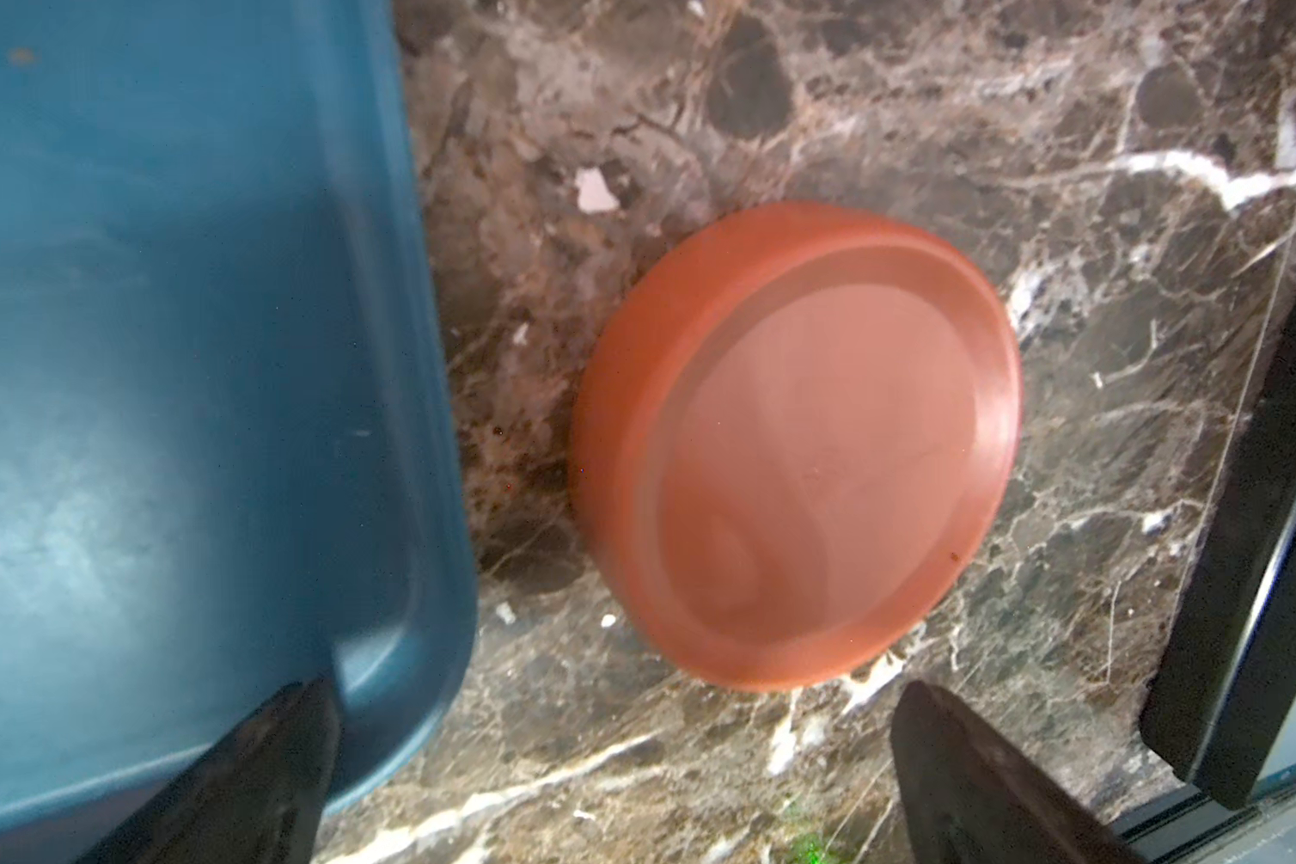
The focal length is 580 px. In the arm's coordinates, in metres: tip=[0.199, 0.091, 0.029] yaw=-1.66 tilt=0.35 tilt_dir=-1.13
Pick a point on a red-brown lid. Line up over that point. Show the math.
Red-brown lid: at (803, 453)
Where the gripper would land: (585, 632)
Gap right in the image ≈ 0.033 m
Gap up in the image ≈ 0.038 m
Image right, in the arm's axes = (cos(yaw), sin(yaw)) = (cos(-1.66), sin(-1.66)) = (-0.089, -0.996)
Image up, in the arm's axes = (-sin(yaw), cos(yaw)) = (0.996, -0.089)
Move = gap right × image right + gap up × image up = 0.033 × (-0.089, -0.996) + 0.038 × (0.996, -0.089) = (0.035, -0.036) m
Target = tip + move = (0.199, 0.091) + (0.035, -0.036) = (0.234, 0.055) m
Distance to move = √(0.035² + (-0.036)²) = 0.050 m
Lined up to begin with (within 0.02 m)? 0.050 ≥ 0.02, so no
